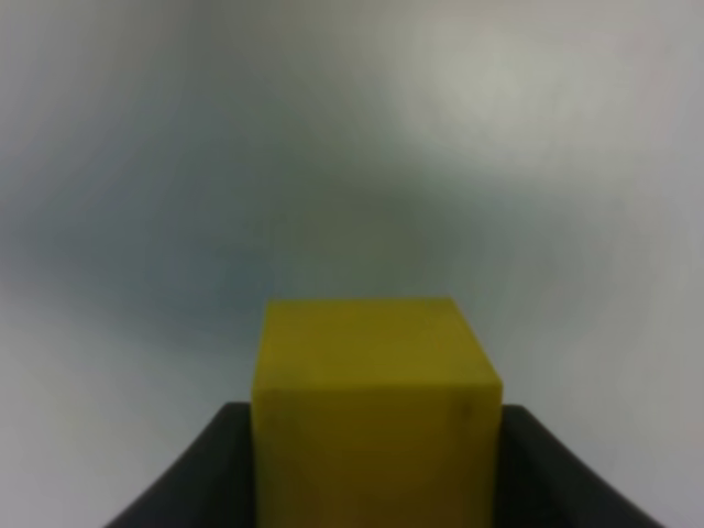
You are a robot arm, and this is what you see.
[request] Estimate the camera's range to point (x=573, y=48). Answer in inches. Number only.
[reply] 6.1
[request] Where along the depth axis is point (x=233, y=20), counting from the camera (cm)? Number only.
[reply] 15.6
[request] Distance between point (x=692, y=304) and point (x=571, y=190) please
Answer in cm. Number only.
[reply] 4.7
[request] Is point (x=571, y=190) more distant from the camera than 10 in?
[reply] No
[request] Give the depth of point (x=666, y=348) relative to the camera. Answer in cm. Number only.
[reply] 18.6
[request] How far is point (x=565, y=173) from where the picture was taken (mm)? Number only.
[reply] 167
